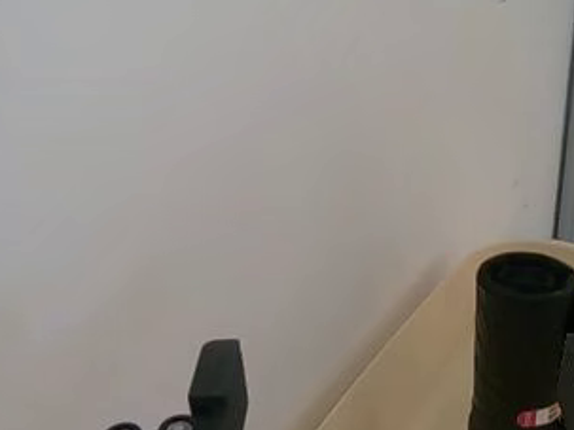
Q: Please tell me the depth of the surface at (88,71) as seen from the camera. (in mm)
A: about 232 mm
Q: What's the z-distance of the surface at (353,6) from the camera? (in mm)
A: about 358 mm
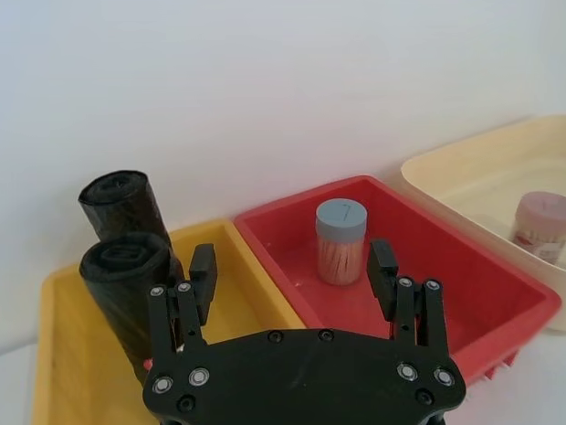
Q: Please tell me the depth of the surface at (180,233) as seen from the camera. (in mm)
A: about 366 mm
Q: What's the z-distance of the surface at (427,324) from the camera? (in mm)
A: about 136 mm
